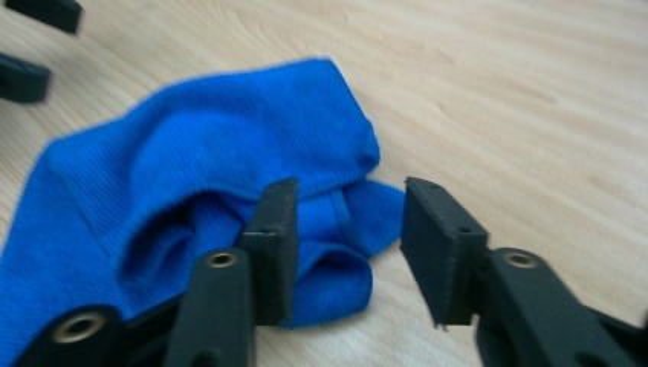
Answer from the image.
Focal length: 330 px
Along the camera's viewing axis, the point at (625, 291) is 5.5 inches out.
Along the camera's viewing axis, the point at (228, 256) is 2.7 inches out.
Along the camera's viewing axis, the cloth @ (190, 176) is 5.8 inches out.
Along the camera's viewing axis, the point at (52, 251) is 6.0 inches out.
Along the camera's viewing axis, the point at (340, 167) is 6.5 inches out.
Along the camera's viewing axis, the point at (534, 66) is 9.3 inches out.
